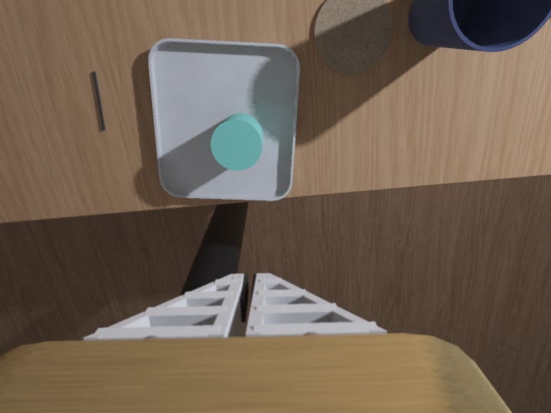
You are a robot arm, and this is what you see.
Q: The cylinder located at x=237, y=142 is how far from the camera? Roughly is fine. Spell it out.
A: thirty-three centimetres
Q: I'd like the distance from the camera to the tray located at x=216, y=94. Roughly is fine. Spell it out.
A: thirty-seven centimetres
Q: How far away from the viewer does the cup located at x=477, y=23 sit? Roughly is fine. Spell it out.
A: thirty-two centimetres
